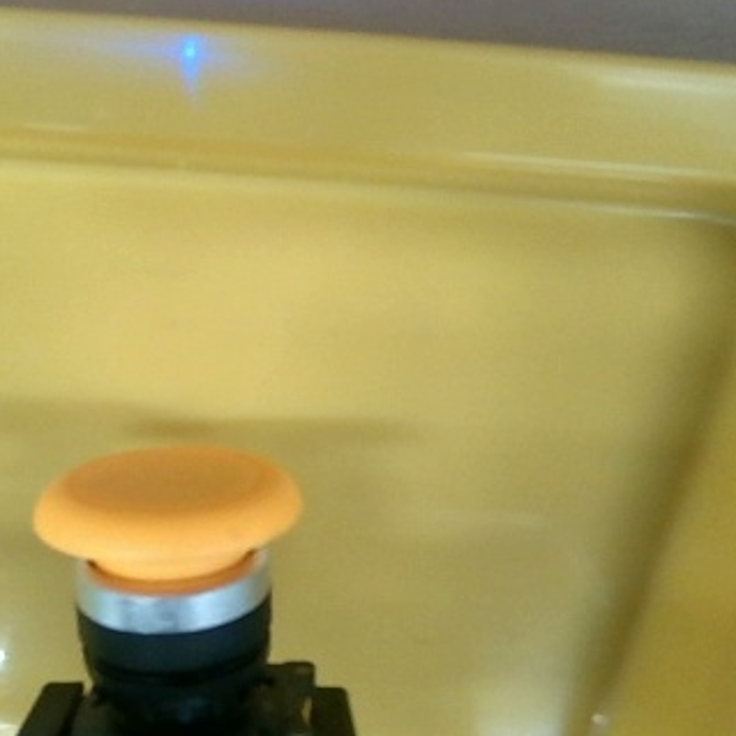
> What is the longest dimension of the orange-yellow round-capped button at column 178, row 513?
3.9cm
